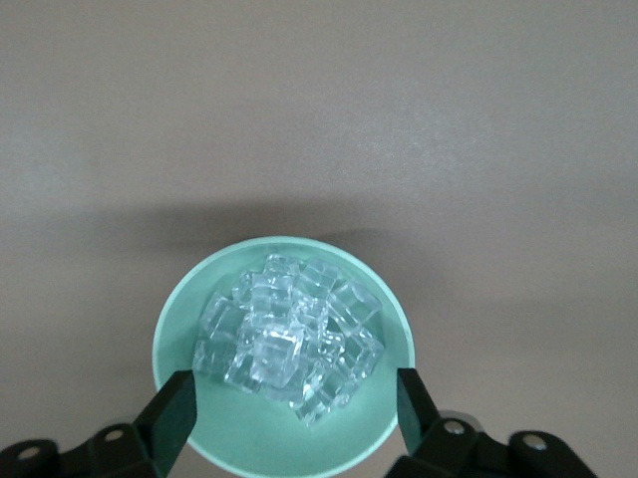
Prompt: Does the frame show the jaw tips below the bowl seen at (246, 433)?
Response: No.

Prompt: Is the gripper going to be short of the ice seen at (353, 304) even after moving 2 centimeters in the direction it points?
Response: Yes.

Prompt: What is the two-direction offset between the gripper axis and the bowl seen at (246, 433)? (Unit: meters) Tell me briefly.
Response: Go 0.032 meters left and 0.058 meters down.

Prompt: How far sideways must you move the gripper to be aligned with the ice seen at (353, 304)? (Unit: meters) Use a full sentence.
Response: Measured sideways from the fingers, the position of the ice seen at (353, 304) is 0.029 meters right.

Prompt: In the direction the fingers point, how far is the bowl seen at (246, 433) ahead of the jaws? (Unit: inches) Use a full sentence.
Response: Along where the gripper points, the separation between its tips and the bowl seen at (246, 433) is 2.0 inches.

